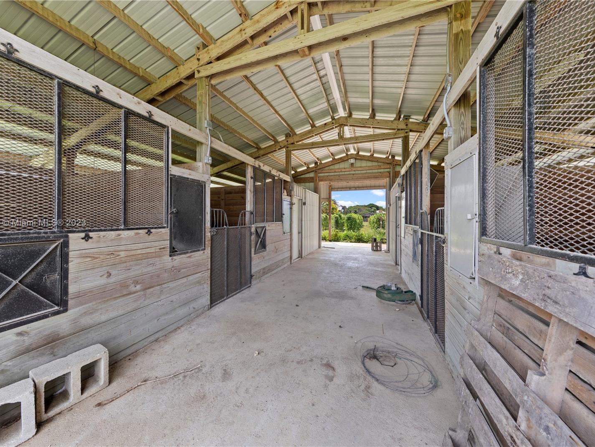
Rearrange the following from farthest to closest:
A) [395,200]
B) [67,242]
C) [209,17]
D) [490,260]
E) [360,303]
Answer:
[395,200] → [360,303] → [209,17] → [67,242] → [490,260]

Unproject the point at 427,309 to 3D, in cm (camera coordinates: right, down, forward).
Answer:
(180, 121, 319)

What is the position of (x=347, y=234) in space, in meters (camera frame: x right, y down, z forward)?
(3.02, 0.70, 13.84)

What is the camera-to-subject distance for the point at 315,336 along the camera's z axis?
2.66 metres

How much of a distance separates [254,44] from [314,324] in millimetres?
4047

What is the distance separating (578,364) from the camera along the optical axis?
2.89ft

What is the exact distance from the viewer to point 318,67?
4.47 m

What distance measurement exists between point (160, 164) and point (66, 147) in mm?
897

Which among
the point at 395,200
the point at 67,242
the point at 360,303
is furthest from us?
the point at 395,200

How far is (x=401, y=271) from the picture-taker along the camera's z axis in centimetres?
576

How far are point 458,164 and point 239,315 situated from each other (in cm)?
316

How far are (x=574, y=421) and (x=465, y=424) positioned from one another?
63 centimetres

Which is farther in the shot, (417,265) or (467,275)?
(417,265)

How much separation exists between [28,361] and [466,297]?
3316 mm

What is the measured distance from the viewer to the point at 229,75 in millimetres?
3320

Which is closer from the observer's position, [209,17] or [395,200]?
[209,17]

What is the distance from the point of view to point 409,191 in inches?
178

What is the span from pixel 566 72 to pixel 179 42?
150 inches

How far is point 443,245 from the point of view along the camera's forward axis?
2.48 meters

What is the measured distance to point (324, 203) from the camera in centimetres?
1673

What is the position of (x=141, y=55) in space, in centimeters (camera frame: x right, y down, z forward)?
(-212, -226, 289)

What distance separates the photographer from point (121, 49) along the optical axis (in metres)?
2.74

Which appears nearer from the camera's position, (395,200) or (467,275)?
(467,275)
